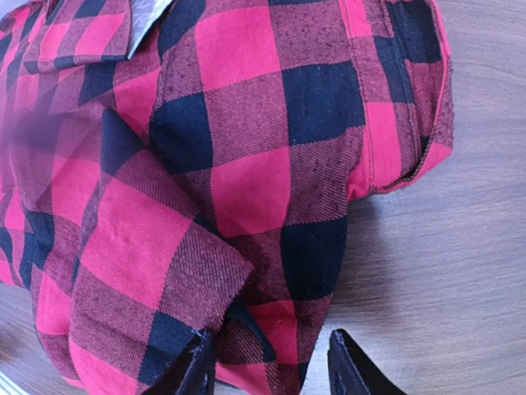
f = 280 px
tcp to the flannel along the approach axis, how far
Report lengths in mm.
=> 17 mm
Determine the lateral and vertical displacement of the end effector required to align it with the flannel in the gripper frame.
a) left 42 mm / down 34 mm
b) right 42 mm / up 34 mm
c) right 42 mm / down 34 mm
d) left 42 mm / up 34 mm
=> d)
